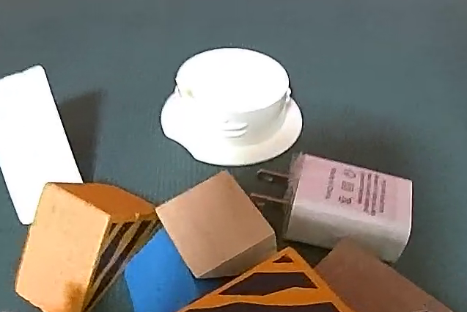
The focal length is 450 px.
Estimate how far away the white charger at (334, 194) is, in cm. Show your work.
Actual span ~ 3.1 cm
Endpoints: (323, 247), (342, 163)
Span in pixels = sqrt((342 - 323)**2 + (247 - 163)**2) = 86 px
Depth = focal length * actual span / span in pixels = 450 * 3.1 / 86 = 16.2 cm
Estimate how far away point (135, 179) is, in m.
0.190
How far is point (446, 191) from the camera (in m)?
0.184
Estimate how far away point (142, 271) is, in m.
0.149
